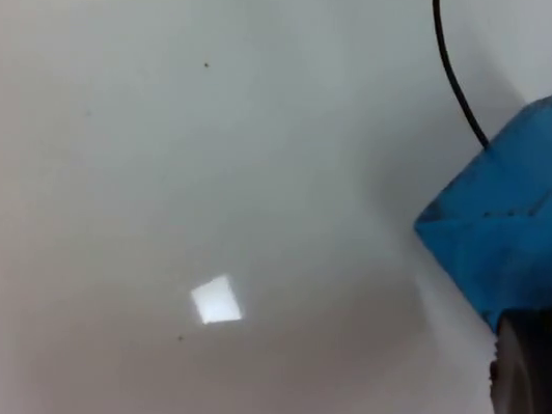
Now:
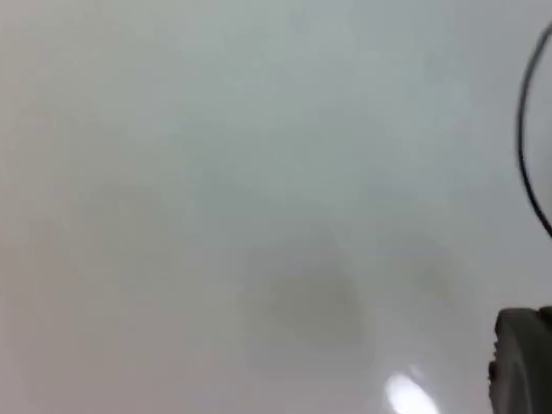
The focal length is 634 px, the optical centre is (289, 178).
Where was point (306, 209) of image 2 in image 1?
[144, 28]
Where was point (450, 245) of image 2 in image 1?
[335, 102]
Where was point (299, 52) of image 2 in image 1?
out of view
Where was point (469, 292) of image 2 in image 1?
[352, 163]
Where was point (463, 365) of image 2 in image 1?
[338, 255]
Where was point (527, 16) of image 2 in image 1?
out of view
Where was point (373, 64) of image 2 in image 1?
out of view
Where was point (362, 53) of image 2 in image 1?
out of view
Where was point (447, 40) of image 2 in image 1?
out of view
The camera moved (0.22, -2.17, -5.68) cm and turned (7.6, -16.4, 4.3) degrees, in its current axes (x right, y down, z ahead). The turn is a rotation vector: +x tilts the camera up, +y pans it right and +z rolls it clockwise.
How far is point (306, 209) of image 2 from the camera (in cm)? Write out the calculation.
Same point in image 1: (144, 28)
Lens distortion: small
Corrected for the turn = (144, 28) rotated by (-7.6, 16.4, -4.3) degrees = (322, 122)
Disparity in y = 122 - 209 = -87 px
Pixels from centre = 122 - 178 = -56 px
Depth = (focal length * move down - pixels from centre * move ahead) / disparity = (634 * (-2.17) - (-56) * (-5.68)) / (-87) = (-1375.78 - 318.08) / (-87) = -1693.86 / (-87) = 19.5 cm
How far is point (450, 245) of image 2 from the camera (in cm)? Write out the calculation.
Same point in image 1: (335, 102)
Lens distortion: small
Corrected for the turn = (335, 102) rotated by (-7.6, 16.4, -4.3) degrees = (523, 174)
Disparity in x = 523 - 450 = 73 px
Pixels from centre = 523 - 289 = 234 px
Depth = (focal length * move right - pixels from centre * move ahead) / disparity = (634 * 0.22 - 234 * (-5.68)) / 73 = (139.48 - (-1329.12)) / 73 = 1468.6 / 73 = 20.1 cm
